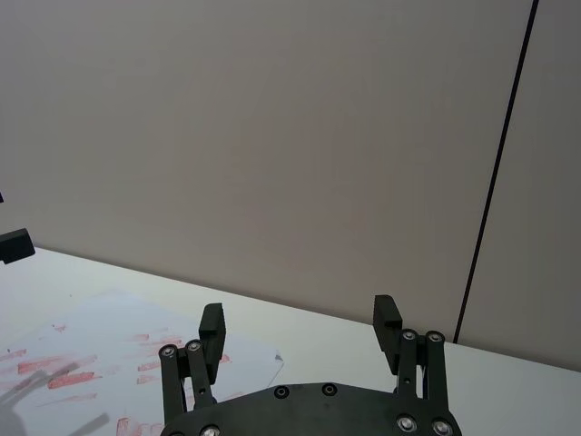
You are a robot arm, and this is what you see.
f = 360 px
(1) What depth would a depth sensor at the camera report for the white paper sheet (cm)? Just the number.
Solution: 37.7
